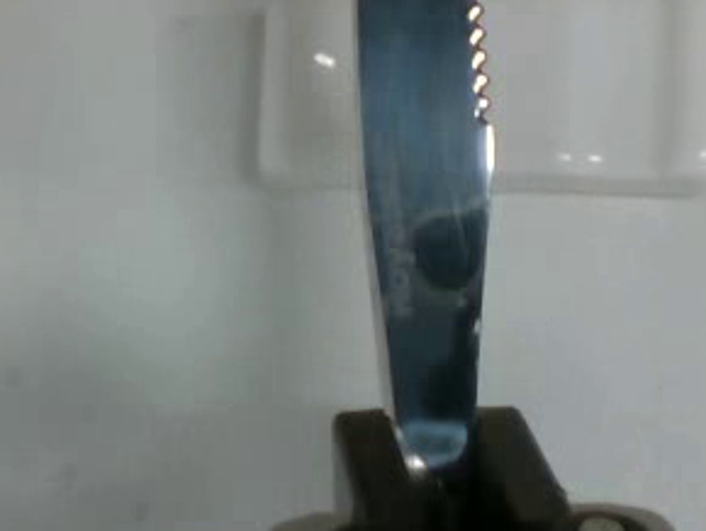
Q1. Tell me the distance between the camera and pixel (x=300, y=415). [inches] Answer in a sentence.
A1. I'd estimate 10.4 in.

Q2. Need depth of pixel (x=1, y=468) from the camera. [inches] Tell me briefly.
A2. Looks like 10.6 in.

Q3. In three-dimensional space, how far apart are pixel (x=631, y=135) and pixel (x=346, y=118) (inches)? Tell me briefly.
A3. Looks like 1.8 in.

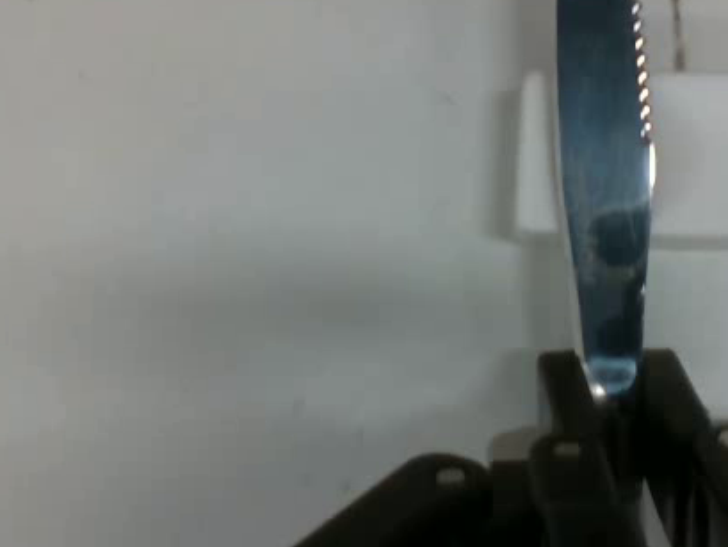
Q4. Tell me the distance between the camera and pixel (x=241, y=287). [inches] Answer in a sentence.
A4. I'd estimate 9.3 in.

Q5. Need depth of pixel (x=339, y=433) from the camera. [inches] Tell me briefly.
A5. Looks like 9.1 in.

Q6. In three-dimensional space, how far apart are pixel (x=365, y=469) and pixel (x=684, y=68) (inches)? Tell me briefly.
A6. Looks like 4.2 in.

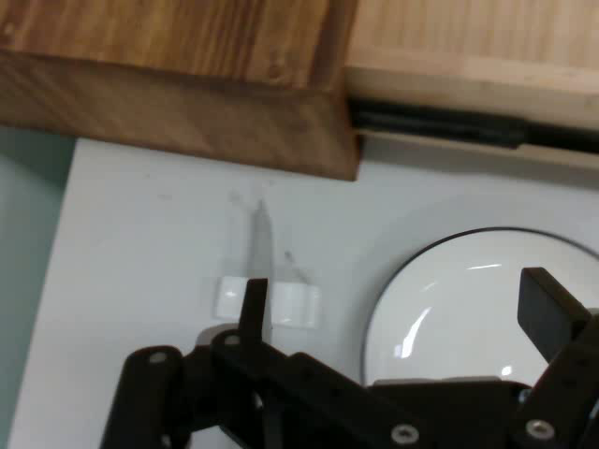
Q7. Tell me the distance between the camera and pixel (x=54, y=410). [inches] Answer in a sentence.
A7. I'd estimate 16.6 in.

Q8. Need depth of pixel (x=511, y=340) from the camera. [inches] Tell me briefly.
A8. Looks like 15.3 in.

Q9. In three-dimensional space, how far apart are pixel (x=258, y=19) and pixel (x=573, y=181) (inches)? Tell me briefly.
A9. Looks like 9.9 in.

